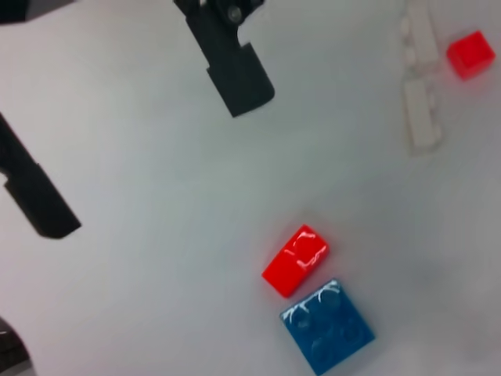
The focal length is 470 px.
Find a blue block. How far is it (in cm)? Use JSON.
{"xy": [328, 328], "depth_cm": 21.0}
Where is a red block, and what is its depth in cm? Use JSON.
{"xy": [296, 259], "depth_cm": 21.3}
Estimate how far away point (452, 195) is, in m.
0.223
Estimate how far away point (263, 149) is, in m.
0.240
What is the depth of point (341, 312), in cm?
21.0
